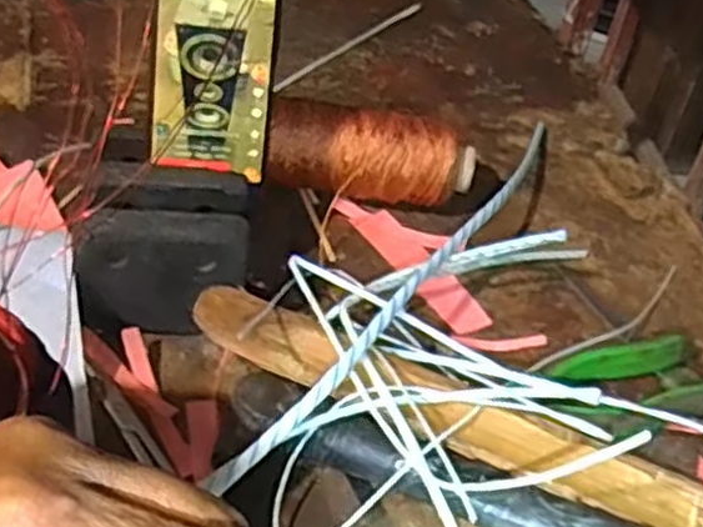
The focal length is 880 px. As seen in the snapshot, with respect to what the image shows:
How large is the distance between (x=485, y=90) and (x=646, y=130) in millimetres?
1166

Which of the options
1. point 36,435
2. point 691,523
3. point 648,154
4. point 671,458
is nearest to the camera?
point 36,435

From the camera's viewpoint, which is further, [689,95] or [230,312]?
[689,95]

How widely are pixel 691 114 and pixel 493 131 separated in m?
1.12

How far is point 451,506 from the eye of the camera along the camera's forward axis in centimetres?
44.0

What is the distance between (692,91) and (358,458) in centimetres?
147.7

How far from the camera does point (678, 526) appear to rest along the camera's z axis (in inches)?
18.56

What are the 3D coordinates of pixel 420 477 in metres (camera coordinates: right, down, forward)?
(0.034, 0.108, 0.454)

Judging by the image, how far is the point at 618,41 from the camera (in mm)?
1894

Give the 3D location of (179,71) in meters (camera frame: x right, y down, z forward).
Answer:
(-0.107, -0.119, 0.536)

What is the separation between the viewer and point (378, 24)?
33.86 inches

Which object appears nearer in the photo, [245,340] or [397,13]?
[245,340]

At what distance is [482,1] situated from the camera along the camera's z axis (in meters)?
0.91

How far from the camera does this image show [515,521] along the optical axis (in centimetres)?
45.1

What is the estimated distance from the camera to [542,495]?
18.13 inches

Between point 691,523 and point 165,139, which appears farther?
point 165,139

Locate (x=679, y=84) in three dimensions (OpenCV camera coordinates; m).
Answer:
(0.632, -0.347, 1.751)

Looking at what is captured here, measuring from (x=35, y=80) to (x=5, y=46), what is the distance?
6.3cm

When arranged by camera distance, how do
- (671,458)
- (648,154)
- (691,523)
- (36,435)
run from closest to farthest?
1. (36,435)
2. (691,523)
3. (671,458)
4. (648,154)

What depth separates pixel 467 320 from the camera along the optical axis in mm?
587

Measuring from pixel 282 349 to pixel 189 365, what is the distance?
70 millimetres

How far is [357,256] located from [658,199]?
255mm

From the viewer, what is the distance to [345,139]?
2.030 ft
